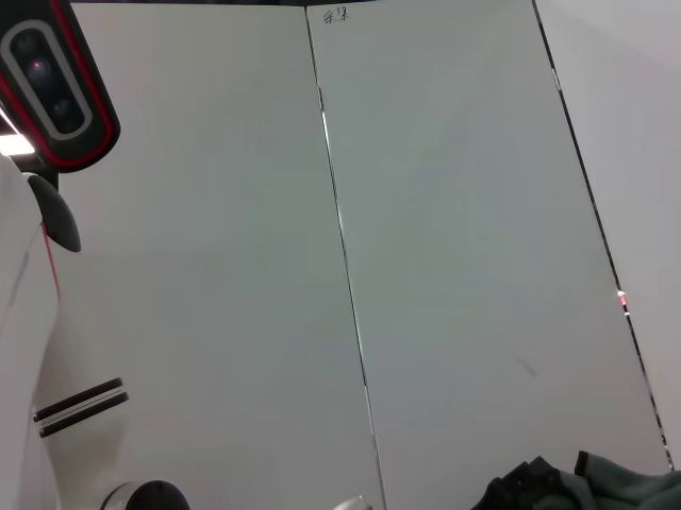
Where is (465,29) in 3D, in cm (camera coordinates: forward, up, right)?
(107.4, 37.8, 19.5)

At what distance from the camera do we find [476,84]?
104.2 centimetres

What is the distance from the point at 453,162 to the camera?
99.1cm

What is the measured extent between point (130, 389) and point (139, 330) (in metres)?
0.075

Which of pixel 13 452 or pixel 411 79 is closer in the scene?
pixel 13 452

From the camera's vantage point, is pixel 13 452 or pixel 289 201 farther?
pixel 289 201

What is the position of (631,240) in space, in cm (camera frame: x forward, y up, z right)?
(92.0, 2.3, 40.2)

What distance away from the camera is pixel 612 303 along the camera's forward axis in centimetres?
93.9

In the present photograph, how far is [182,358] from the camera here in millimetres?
830

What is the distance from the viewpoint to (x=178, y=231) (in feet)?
2.914

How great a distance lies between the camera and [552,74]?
1.063 metres

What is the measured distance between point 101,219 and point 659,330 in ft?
2.528

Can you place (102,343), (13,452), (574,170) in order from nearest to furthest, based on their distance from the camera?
(13,452)
(102,343)
(574,170)

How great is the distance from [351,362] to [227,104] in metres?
0.428

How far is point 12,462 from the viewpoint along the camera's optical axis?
1.135ft

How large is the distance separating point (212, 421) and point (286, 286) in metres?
0.202

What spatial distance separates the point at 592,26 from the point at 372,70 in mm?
329

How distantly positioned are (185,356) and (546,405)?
0.487 metres

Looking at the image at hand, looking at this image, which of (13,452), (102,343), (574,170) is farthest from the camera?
(574,170)

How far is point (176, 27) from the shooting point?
1002 mm

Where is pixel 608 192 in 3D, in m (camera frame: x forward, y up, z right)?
(0.962, 0.095, 0.386)

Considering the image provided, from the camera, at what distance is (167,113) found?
94.8 cm
